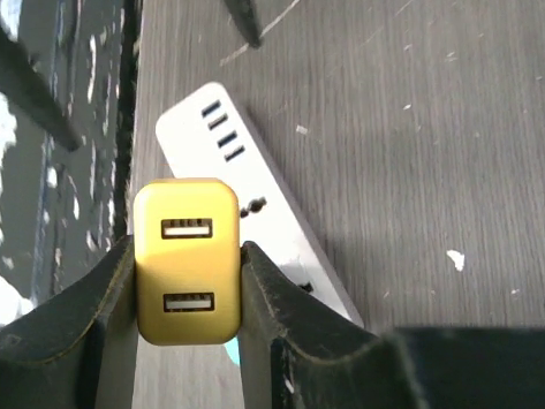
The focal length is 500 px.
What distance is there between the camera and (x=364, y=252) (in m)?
0.270

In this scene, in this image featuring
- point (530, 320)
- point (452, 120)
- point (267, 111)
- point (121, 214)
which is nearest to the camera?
point (530, 320)

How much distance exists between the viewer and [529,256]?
0.249 m

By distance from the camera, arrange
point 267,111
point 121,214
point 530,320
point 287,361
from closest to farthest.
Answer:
point 287,361, point 530,320, point 267,111, point 121,214

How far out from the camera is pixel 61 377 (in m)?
0.063

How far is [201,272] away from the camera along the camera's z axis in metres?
0.120

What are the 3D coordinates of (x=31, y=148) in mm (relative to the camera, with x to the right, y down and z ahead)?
(-180, -42, 349)

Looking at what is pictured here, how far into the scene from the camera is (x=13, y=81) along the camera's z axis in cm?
18.1

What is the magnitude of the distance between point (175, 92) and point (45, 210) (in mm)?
127

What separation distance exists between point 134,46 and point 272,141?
136mm

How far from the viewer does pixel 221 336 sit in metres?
0.123

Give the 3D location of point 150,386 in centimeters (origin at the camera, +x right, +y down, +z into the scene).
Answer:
(-7.3, 10.9, 29.2)

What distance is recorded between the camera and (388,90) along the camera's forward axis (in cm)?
28.1

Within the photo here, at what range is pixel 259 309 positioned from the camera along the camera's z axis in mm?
99

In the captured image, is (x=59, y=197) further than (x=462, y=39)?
Yes

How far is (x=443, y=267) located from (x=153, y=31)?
0.238 meters

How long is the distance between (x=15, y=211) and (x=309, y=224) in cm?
21.7

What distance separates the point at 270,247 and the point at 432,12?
6.14 inches

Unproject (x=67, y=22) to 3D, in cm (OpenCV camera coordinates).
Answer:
(-15.9, -14.2, 36.3)

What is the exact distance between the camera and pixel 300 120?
29.4 centimetres

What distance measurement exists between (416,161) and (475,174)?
0.028 metres

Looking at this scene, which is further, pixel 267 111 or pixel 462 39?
pixel 267 111

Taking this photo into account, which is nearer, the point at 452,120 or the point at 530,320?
the point at 530,320
